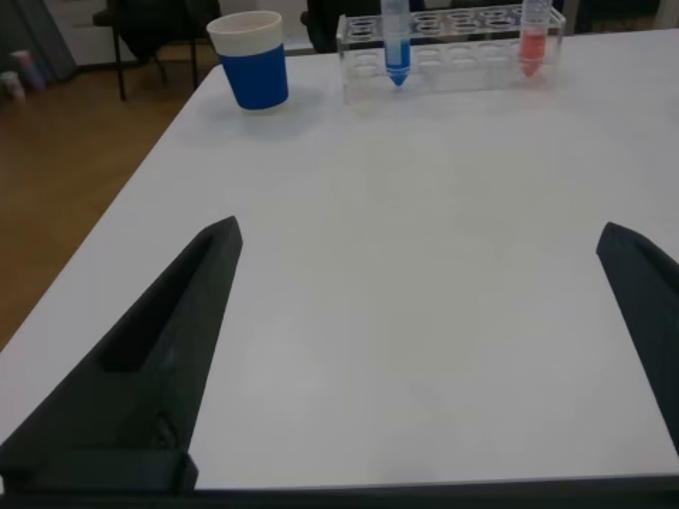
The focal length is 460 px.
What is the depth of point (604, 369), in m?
0.250
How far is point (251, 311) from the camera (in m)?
0.298
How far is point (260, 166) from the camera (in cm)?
42.7
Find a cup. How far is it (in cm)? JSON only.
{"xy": [244, 33], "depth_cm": 44.1}
